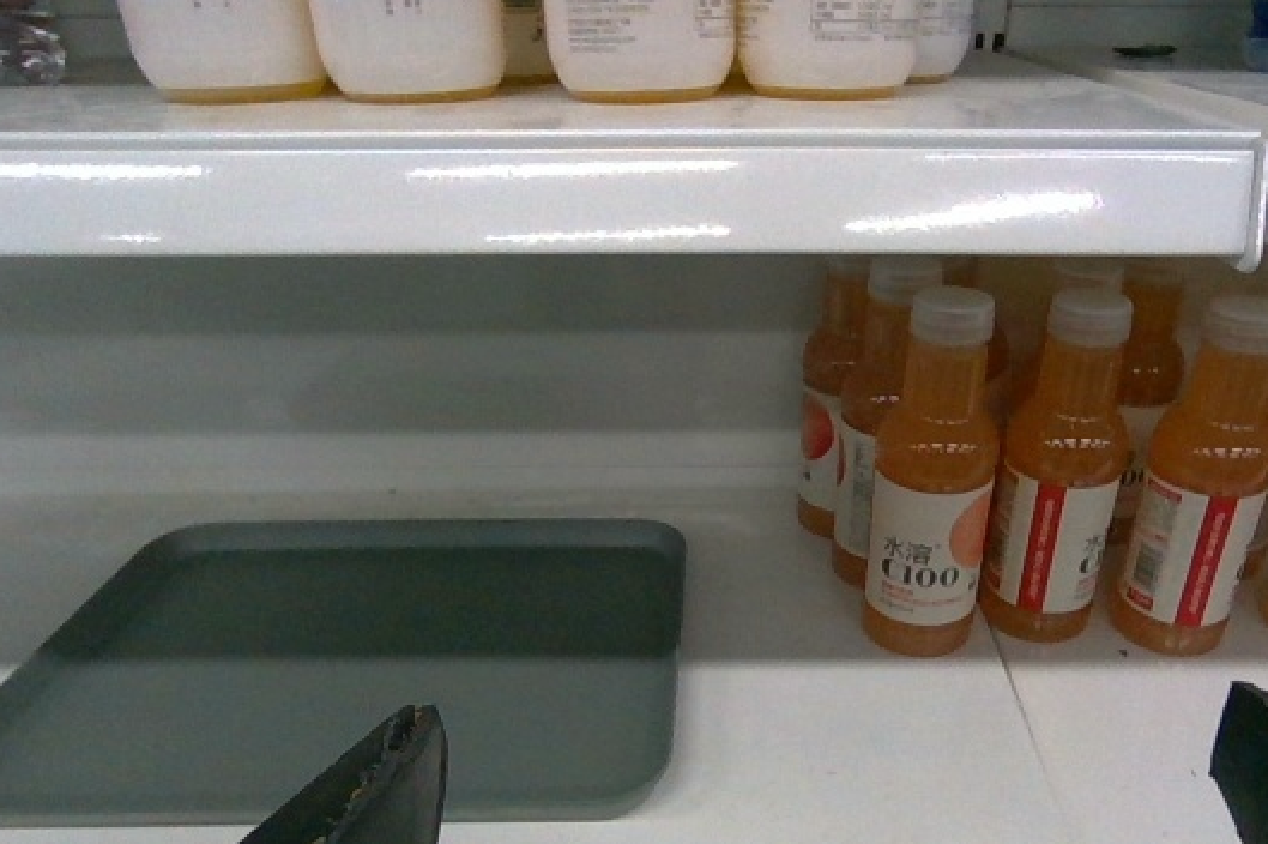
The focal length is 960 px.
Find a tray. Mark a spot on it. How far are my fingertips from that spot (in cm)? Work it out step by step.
Where the fingertips would meet: pixel (826, 732), depth ≈ 10.1 cm
Tray: pixel (521, 662), depth ≈ 52.0 cm
Forward = object depth − fingertip depth = 52.0 − 10.1 = 41.9 cm
Right of the fingertips ≈ -12.8 cm
Down from the fingertips ≈ 5.7 cm
Total distance = √(forward² + right² + down²) = √(41.9² + (-12.8)² + 5.7²) = 44.2 cm
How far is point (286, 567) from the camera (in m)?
0.607
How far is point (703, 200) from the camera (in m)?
0.271
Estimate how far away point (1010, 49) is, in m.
0.572
